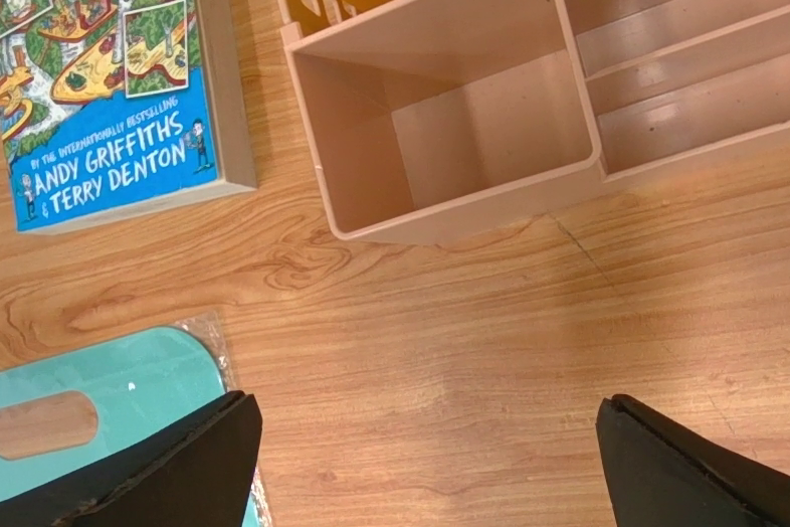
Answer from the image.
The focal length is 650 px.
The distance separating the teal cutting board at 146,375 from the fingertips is 23.7 cm.
